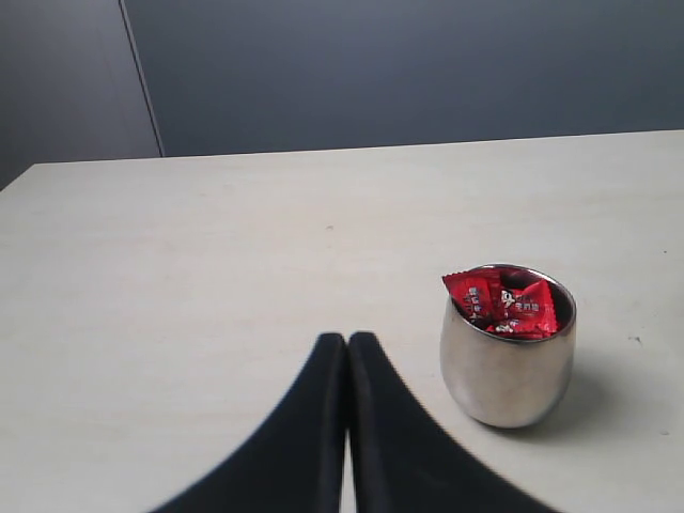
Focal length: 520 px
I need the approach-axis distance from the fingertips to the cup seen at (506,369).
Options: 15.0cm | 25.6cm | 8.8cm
15.0cm
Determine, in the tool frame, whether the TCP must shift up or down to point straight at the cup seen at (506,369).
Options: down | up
down
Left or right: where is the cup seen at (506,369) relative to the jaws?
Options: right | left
right
